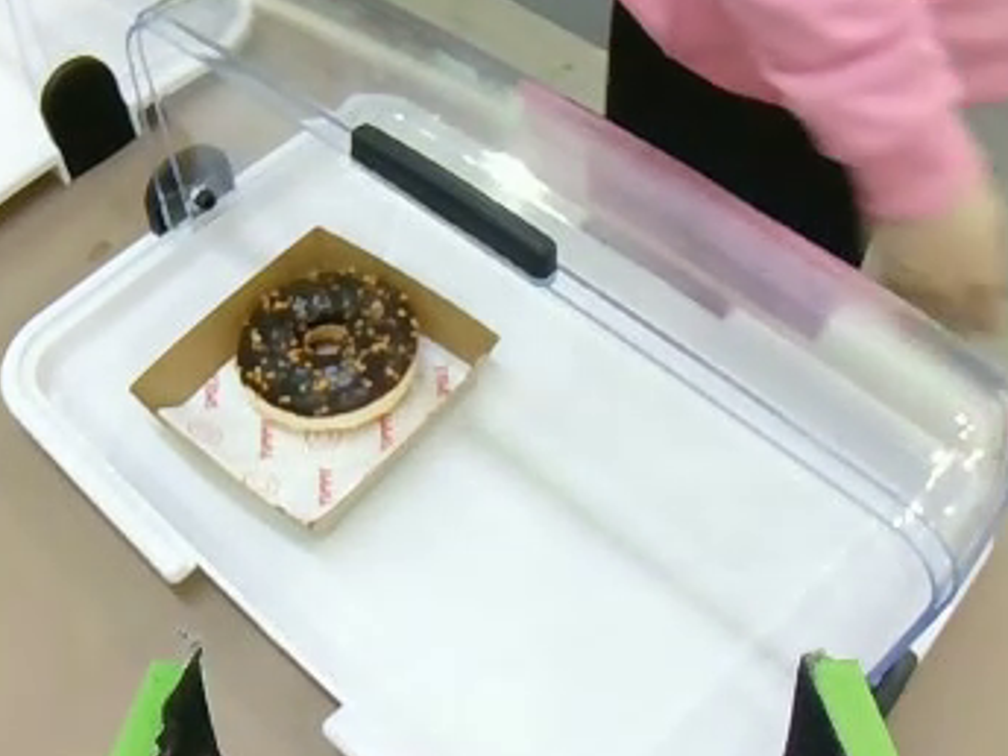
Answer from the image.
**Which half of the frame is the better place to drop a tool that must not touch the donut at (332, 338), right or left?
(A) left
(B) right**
(B) right

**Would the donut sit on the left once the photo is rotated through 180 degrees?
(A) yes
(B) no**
(B) no

